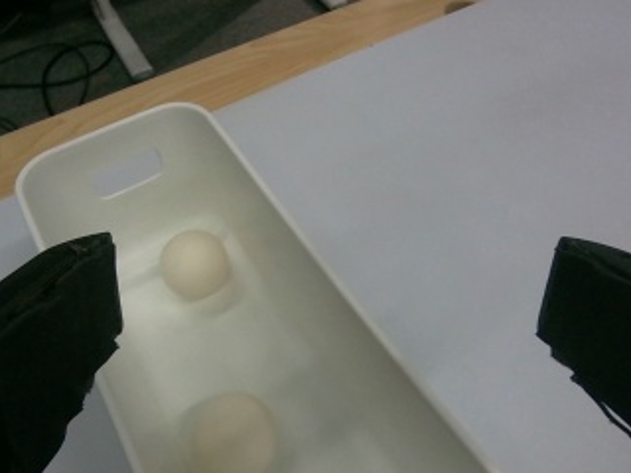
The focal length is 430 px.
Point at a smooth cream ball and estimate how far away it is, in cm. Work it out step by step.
Position in the image: (196, 259)
Edge pixels: (171, 240), (220, 289)
Apparent span = √((220 − 171)² + (289 − 240)²) = 69 px
Actual span ≈ 4.0 cm
Depth = focal length × actual span ÷ apparent span = 430 × 4.0 ÷ 69 = 24.9 cm
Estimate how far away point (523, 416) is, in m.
0.226
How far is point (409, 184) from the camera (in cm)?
31.2
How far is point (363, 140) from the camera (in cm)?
33.6
